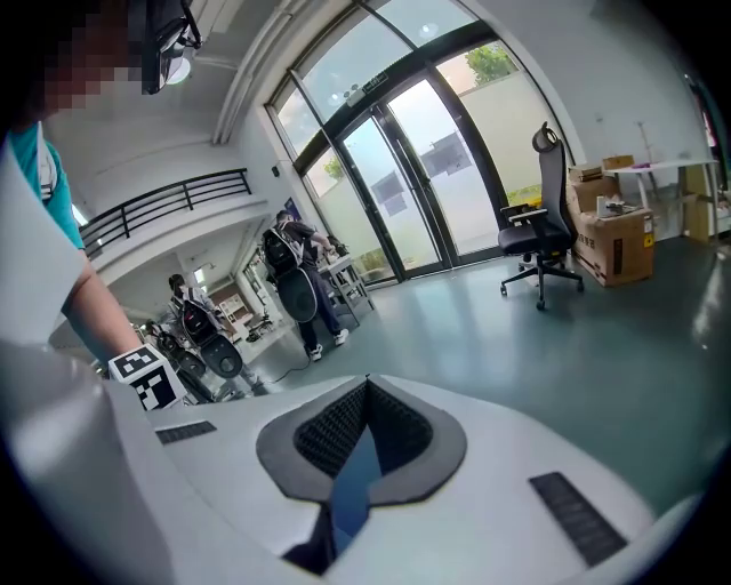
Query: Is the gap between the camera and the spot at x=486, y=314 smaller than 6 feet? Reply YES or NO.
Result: YES.
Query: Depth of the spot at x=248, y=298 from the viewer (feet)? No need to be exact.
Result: 21
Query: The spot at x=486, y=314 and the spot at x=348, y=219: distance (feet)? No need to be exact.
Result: 8
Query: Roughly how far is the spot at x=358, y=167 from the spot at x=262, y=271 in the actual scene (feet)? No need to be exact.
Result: 10
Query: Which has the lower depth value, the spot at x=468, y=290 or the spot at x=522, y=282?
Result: spot at x=522, y=282
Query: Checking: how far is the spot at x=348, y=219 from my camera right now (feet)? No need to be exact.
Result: 9
